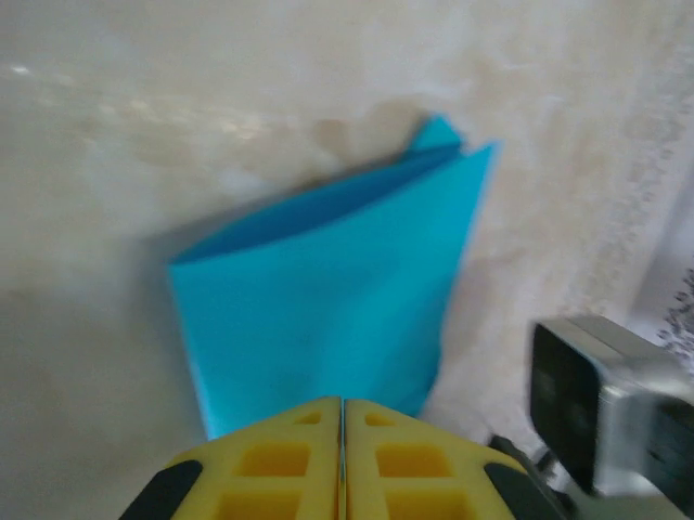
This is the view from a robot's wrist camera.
1. How far away from the viewer does the spot at [537, 92] sit? Measure in inches. Digits only.
5.9
2. The spot at [385, 449] from the spot at [133, 492], distance? Measure in inches. Digits only.
2.2
3. What is the depth value of the spot at [144, 134]? Measure in inches. Digits only.
2.5
4. I want to know how far the spot at [537, 92] is from the spot at [502, 467]. Measure in inches. Digits only.
5.3
